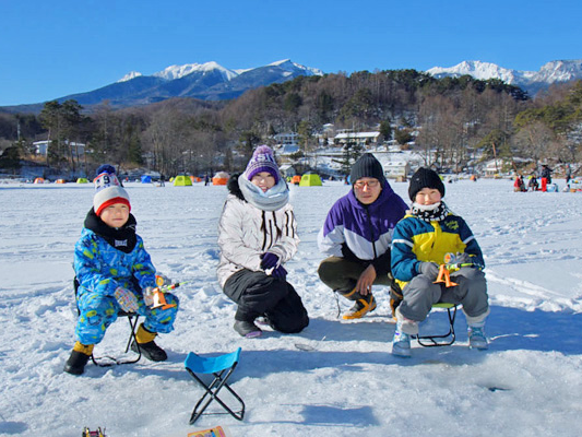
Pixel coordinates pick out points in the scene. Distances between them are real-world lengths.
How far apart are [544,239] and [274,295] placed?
223 inches

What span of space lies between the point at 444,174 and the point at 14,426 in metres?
61.7

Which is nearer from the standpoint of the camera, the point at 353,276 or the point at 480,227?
the point at 353,276

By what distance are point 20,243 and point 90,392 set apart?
5.64 meters

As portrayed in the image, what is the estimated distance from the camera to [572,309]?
352 centimetres

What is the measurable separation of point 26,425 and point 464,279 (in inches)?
90.9

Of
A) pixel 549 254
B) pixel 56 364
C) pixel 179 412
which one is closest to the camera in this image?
pixel 179 412

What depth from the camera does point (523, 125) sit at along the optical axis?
5994 centimetres

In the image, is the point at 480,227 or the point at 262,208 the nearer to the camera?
the point at 262,208

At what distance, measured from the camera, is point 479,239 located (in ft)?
23.5

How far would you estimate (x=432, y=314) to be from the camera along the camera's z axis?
3.66 metres

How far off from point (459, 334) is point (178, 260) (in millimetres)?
3623

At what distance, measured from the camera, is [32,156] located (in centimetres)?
6336

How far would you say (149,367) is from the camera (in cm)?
269

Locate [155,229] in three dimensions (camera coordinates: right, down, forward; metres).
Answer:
(-2.41, 0.20, 8.59)

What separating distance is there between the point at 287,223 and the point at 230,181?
0.48m

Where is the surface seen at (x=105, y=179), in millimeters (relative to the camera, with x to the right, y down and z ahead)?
(-1121, -235, 2933)

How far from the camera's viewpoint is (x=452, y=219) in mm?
2950

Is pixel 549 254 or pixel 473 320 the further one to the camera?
pixel 549 254

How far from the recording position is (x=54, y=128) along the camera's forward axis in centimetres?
6007

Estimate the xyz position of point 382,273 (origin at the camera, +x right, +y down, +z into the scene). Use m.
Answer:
(0.67, 0.40, 3.43)

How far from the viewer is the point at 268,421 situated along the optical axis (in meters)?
2.06

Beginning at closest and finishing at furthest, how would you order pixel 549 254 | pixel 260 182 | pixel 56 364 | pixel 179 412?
pixel 179 412 < pixel 56 364 < pixel 260 182 < pixel 549 254
